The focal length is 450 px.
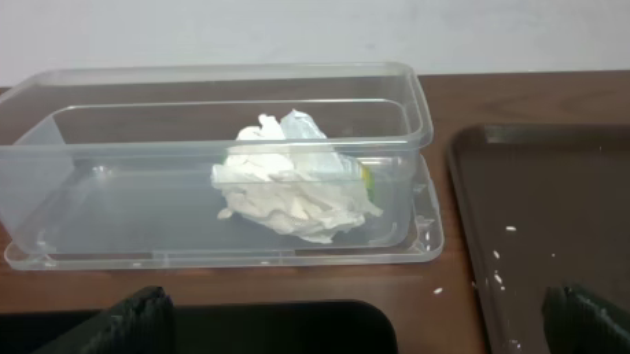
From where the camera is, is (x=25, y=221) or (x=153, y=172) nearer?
(x=153, y=172)

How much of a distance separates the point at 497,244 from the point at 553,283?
0.047m

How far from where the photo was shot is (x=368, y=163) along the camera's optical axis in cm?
28.5

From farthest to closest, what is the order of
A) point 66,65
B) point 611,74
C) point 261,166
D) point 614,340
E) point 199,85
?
point 66,65
point 611,74
point 199,85
point 261,166
point 614,340

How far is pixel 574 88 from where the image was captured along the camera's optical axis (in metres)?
0.531

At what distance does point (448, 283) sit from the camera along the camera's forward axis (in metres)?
0.303

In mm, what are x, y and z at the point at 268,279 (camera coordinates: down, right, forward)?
(71, -32, 321)

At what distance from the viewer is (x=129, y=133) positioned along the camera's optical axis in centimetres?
42.2

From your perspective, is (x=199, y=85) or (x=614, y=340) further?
(x=199, y=85)

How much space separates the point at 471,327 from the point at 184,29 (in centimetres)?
49.9

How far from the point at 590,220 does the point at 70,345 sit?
368 mm

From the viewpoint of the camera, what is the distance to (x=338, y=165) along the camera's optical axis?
0.281 metres

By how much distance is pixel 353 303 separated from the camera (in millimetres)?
245

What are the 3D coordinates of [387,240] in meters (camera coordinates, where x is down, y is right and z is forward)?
(0.047, 0.055, 0.331)

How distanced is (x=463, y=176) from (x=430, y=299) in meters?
0.146

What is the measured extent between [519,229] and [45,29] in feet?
2.035

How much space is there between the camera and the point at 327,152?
0.274 m

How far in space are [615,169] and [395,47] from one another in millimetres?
304

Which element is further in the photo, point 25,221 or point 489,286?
point 25,221

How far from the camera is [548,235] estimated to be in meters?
0.329

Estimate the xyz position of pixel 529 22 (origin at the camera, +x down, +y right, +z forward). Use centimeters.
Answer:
(-20.0, 27.8, 54.3)

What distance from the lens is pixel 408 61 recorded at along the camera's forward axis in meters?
0.586

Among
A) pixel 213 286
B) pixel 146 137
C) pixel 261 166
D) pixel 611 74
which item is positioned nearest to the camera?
pixel 261 166
